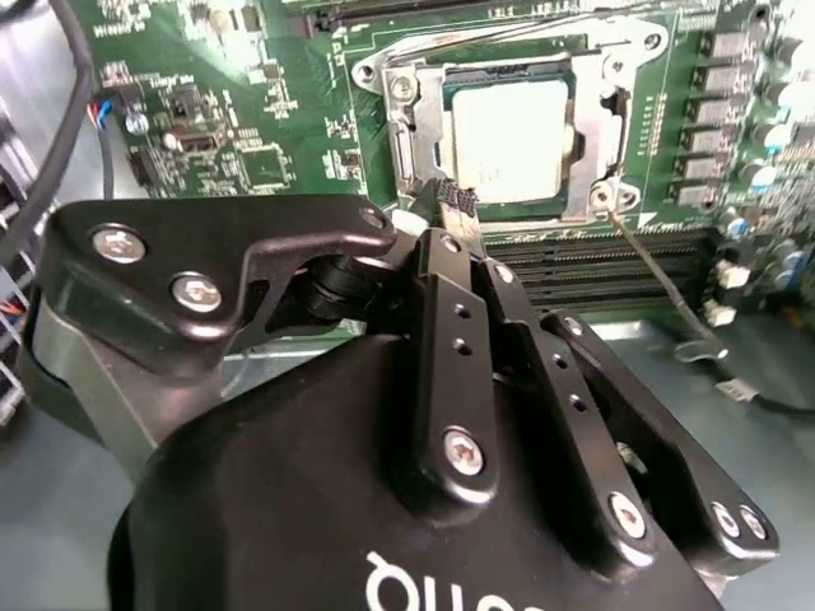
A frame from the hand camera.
- measured depth of the cpu: 178 mm
- width of the cpu in scene: 41 mm
